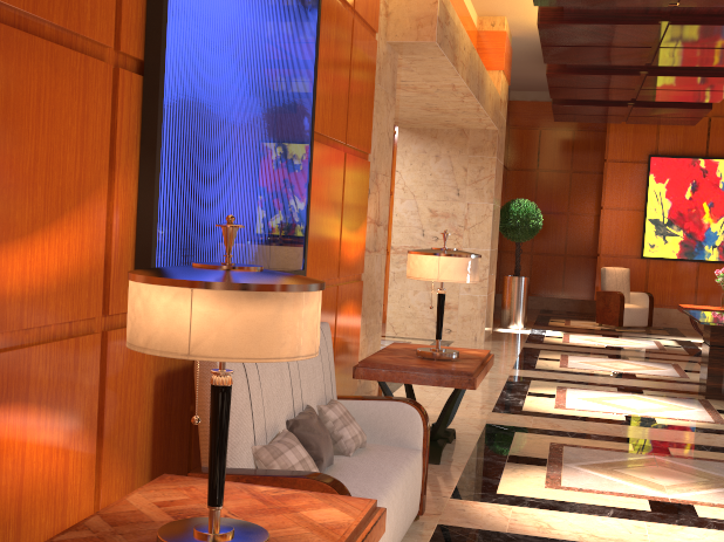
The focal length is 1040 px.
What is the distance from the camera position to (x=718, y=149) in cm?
1741

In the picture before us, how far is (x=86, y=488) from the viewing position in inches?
120

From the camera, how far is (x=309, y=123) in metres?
5.14

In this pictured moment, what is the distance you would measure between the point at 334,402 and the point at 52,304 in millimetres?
2073

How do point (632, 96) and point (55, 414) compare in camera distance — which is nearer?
point (55, 414)

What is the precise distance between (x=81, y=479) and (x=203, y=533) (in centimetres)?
78

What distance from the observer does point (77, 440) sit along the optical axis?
2987 mm

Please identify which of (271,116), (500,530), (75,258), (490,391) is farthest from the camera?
(490,391)

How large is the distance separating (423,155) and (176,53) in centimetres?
1037

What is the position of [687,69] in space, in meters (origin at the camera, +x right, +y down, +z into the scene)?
(3.63, -2.25, 11.85)

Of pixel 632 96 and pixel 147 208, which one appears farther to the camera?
pixel 632 96

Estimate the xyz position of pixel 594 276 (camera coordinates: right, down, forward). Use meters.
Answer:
(4.42, 0.11, 20.00)

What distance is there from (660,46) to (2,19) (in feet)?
28.2

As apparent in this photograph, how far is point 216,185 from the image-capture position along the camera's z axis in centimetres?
386

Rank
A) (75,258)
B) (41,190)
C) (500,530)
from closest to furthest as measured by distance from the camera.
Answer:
(41,190) → (75,258) → (500,530)

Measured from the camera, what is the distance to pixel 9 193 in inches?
99.9

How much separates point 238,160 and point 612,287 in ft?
45.4

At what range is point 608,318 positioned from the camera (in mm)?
16884

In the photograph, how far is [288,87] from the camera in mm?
4735

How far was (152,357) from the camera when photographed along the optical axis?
350cm

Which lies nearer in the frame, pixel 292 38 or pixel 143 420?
pixel 143 420

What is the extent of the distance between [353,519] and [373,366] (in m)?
3.29

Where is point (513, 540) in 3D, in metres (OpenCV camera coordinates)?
(0.70, 1.24, 4.80)
